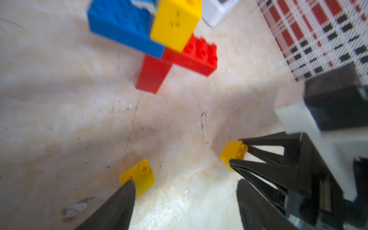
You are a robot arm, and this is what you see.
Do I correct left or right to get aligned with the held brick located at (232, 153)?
right
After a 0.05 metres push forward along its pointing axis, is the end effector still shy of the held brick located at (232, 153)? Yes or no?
Yes
